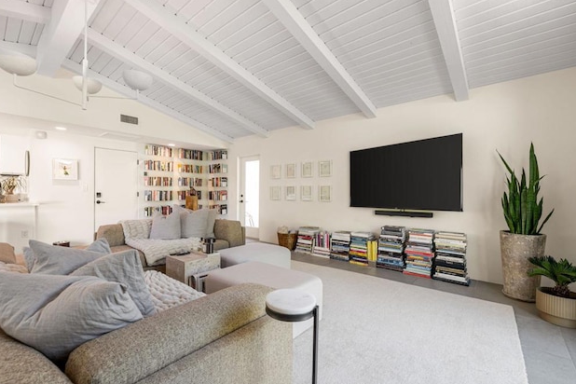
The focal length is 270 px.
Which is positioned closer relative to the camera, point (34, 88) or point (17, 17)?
point (17, 17)

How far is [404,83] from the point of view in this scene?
141 inches

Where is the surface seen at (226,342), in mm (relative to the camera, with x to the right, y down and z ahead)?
(-233, 567, 999)

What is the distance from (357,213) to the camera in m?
4.49

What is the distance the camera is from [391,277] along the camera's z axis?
3.48m

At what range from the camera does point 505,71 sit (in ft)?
10.1

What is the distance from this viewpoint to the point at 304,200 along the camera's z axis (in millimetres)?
5245

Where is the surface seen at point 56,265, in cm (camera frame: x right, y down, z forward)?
(-110, 35, 126)

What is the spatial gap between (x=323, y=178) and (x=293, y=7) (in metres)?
2.89

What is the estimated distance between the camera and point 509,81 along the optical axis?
126 inches

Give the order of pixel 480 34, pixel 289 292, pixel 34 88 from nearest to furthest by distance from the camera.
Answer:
pixel 289 292
pixel 480 34
pixel 34 88

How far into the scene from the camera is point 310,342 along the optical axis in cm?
197

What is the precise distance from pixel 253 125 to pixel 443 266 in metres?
4.14

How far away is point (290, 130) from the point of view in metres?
5.45

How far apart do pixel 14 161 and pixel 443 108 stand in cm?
660

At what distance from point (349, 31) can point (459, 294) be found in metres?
3.09

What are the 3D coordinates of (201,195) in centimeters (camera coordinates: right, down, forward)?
(-227, 9, 700)

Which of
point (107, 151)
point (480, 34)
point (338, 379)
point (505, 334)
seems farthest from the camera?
point (107, 151)

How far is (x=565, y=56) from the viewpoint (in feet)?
9.07

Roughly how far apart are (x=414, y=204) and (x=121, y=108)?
5.26 m

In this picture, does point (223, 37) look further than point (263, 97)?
No

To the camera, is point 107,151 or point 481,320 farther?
point 107,151

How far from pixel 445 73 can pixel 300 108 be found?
221 cm
